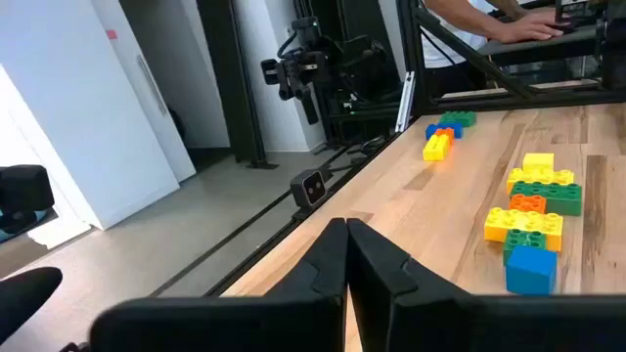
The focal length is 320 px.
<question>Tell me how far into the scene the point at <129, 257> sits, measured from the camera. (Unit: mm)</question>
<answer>1948 millimetres.</answer>
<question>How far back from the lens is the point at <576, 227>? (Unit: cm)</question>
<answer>31.2 centimetres.</answer>
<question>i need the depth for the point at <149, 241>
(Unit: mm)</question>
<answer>2094 millimetres.</answer>
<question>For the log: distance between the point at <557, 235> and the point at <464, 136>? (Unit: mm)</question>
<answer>336 millimetres.</answer>
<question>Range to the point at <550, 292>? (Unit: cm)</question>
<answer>24.8 centimetres.</answer>
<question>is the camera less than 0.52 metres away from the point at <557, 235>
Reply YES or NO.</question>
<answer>YES.</answer>
